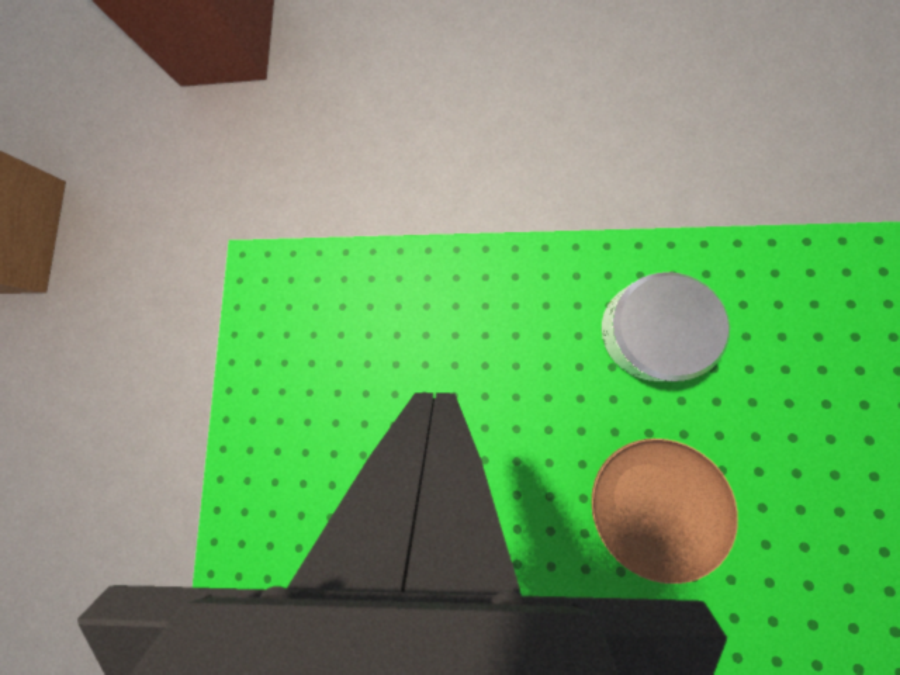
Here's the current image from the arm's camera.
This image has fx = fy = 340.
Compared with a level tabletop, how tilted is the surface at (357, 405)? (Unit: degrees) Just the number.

0

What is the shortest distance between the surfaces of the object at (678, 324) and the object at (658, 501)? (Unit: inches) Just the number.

2

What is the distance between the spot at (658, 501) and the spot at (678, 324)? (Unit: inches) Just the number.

6

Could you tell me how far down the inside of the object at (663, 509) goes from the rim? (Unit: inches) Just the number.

1

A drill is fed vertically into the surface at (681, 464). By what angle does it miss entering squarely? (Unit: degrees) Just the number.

31

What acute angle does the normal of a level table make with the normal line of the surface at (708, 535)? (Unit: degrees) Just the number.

41

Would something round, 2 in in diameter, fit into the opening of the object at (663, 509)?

Yep

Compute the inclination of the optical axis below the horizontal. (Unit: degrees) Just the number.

81

